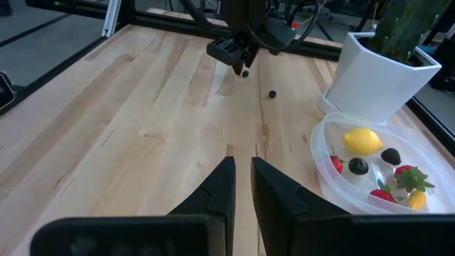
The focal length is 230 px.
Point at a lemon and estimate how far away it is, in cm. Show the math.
Pixel: (364, 144)
Endpoints: (349, 149), (376, 133)
Size in the image = √((376 - 349)² + (149 - 133)²) = 31 px
True size ≈ 4.7 cm
Depth = focal length × true size / size in the image = 230 × 4.7 / 31 = 34.9 cm
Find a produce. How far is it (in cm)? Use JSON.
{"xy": [389, 155], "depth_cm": 35.7}
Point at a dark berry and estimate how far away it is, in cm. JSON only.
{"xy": [357, 166], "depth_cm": 31.9}
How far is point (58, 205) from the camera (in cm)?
24.0
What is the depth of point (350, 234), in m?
0.040
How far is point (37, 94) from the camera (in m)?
0.364
